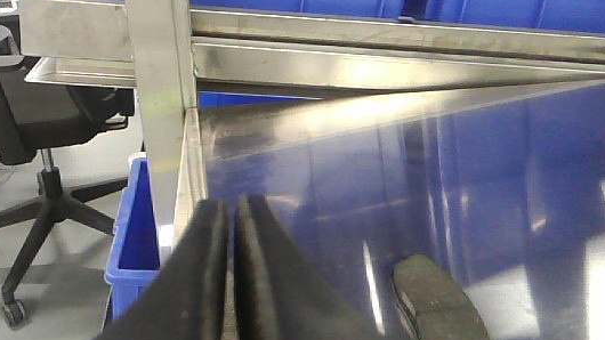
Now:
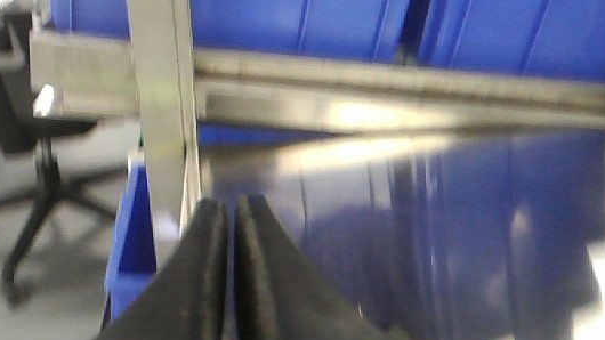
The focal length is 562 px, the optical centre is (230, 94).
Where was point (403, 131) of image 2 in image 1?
[414, 89]
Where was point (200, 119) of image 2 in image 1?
[199, 82]
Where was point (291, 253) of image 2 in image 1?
on the gripper
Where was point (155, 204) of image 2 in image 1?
[155, 174]
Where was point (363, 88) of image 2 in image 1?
[370, 45]
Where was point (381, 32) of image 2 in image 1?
out of view
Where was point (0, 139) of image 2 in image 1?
out of view
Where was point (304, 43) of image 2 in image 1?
out of view
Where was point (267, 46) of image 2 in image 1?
[267, 6]
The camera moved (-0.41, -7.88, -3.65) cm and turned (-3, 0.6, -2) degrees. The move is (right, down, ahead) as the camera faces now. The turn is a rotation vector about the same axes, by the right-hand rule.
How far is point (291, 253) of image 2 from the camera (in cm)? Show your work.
Match in image 1: it moves with the camera, so can't triangulate
Estimated depth ≈ 9.3 cm
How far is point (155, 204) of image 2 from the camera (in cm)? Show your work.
Match in image 1: (155, 174)
Lens distortion: small
With the camera's turn undone = (155, 174) rotated by (3, -0.6, 2) degrees = (147, 142)
Disparity in y = 142 - 204 = -62 px
Pixels from centre = 142 - 94 = 48 px
Depth = (focal length × move down - pixels from centre × move ahead) / disparity = (562 × (-7.88) - 48 × (-3.65)) / (-62) = (-4428.56 - (-175.2)) / (-62) = -4253.36 / (-62) = 68.6 cm
